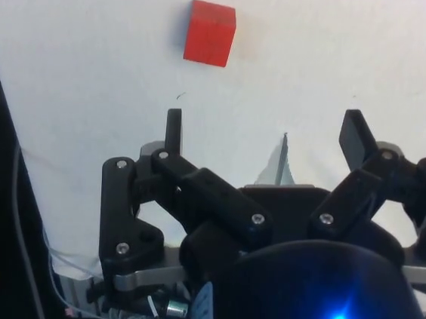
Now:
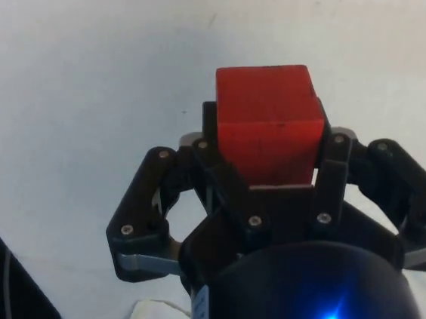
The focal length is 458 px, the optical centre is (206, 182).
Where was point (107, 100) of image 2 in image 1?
[152, 26]
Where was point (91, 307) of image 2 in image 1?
[79, 232]
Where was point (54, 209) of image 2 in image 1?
[77, 123]
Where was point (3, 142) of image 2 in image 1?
[54, 50]
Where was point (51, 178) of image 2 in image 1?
[84, 92]
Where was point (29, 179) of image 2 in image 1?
[65, 90]
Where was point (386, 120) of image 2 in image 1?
[358, 78]
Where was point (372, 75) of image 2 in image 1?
[355, 39]
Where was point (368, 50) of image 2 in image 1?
[356, 17]
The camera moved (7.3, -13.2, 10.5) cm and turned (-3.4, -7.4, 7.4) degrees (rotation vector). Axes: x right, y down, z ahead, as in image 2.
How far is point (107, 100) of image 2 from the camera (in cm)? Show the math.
Same point in image 1: (152, 26)
Lens distortion: small
Without the rotation = (152, 26) rotated by (3.4, 7.4, -7.4) degrees = (189, 1)
Parallax in y = 1 - 100 = -99 px
Pixels from centre = 1 - 182 = -181 px
Depth = (focal length × move down - pixels from centre × move ahead) / parallax = (458 × (-13.2) - (-181) × 10.5) / (-99) = (-6045.6 - (-1900.5)) / (-99) = -4145.1 / (-99) = 41.9 cm
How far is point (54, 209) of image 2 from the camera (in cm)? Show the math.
Same point in image 1: (77, 123)
Lens distortion: small
Without the rotation = (77, 123) rotated by (3.4, 7.4, -7.4) degrees = (130, 110)
Parallax in y = 110 - 209 = -99 px
Pixels from centre = 110 - 182 = -72 px
Depth = (focal length × move down - pixels from centre × move ahead) / parallax = (458 × (-13.2) - (-72) × 10.5) / (-99) = (-6045.6 - (-756)) / (-99) = -5289.6 / (-99) = 53.4 cm
